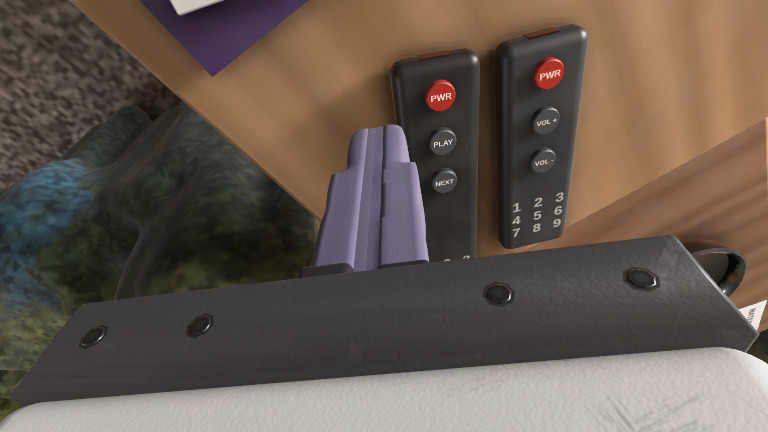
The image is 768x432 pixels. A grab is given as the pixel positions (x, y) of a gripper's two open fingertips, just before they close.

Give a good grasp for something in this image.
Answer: [[477, 163], [582, 137]]

